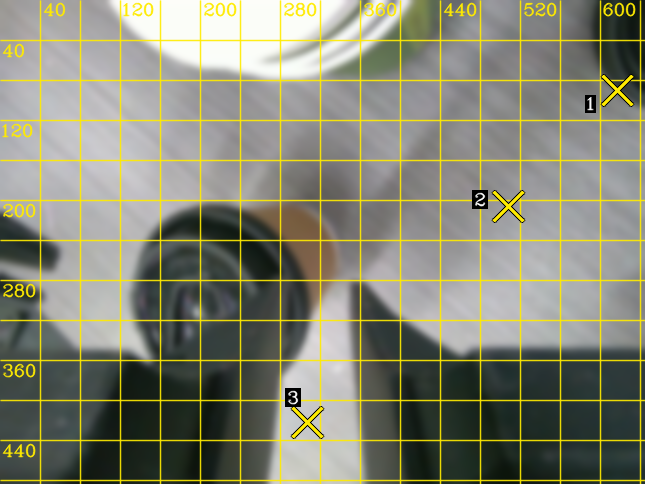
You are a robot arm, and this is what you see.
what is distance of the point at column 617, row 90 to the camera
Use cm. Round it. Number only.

18

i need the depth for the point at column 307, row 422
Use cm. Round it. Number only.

30

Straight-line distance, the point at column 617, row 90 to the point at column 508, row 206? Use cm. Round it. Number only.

7

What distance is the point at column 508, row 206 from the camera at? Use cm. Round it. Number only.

21

